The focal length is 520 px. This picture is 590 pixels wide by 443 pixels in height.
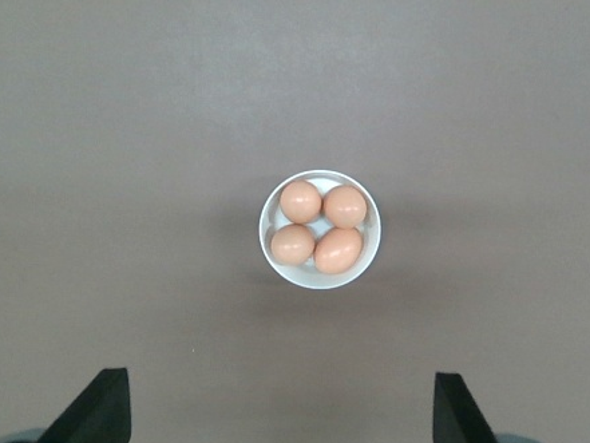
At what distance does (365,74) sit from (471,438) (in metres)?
0.460

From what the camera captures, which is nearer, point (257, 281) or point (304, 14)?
point (304, 14)

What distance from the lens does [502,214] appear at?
551 mm

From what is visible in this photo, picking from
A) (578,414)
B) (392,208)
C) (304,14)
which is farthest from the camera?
(578,414)

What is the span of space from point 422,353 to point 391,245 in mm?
130

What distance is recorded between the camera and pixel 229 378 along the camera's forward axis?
0.594 metres

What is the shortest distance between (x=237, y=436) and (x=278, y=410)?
0.058 m

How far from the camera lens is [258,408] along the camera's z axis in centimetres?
60.0

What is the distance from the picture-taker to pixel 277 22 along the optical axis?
520 millimetres

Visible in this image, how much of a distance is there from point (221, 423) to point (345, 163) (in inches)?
12.87

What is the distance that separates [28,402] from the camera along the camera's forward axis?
605 mm

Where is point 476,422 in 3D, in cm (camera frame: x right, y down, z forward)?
(4.2, 4.6, 12.0)

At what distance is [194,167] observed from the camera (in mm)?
550

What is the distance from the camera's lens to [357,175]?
0.547m

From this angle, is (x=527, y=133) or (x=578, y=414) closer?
(x=527, y=133)

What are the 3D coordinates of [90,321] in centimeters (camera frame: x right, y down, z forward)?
(-22.5, 11.0, 58.6)

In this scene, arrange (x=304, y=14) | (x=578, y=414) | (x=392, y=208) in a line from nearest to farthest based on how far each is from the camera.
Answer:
(x=304, y=14) < (x=392, y=208) < (x=578, y=414)

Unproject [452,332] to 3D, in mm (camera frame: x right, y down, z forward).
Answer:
(177, 124, 577)

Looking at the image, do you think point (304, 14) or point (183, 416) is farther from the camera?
point (183, 416)

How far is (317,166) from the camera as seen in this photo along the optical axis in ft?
1.791

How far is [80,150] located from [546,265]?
51.7cm

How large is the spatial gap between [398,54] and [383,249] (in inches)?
8.15

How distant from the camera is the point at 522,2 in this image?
50.9cm
